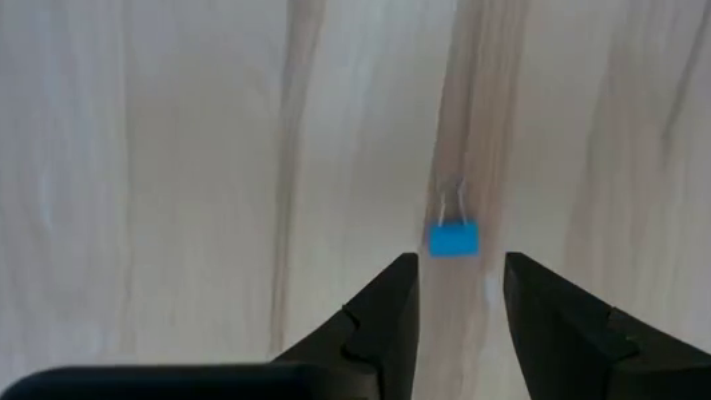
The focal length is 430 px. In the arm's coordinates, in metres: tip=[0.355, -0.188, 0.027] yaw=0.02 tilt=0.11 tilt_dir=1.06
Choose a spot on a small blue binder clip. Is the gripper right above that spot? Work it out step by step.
Small blue binder clip: pixel (452, 238)
Going straight down, the gripper lands at: (444, 226)
Error right in the picture ~ 0.003 m
Error up in the picture ~ -0.004 m
Picture right, in the arm's axes = (cos(yaw), sin(yaw)) = (cos(0.02), sin(0.02)) = (1.000, 0.020)
Picture up, in the arm's axes = (-sin(yaw), cos(yaw)) = (-0.020, 1.000)
Move = error right * picture right + error up * picture up = 0.003 * (1.000, 0.020) + (-0.004) * (-0.020, 1.000) = (0.003, -0.004) m
Target = tip + move = (0.355, -0.188) + (0.003, -0.004) = (0.358, -0.192) m
Length of the move = sqrt(0.003**2 + (-0.004)**2) = 0.005 m
Lined up (within 0.02 m)? 0.005 < 0.02, so yes
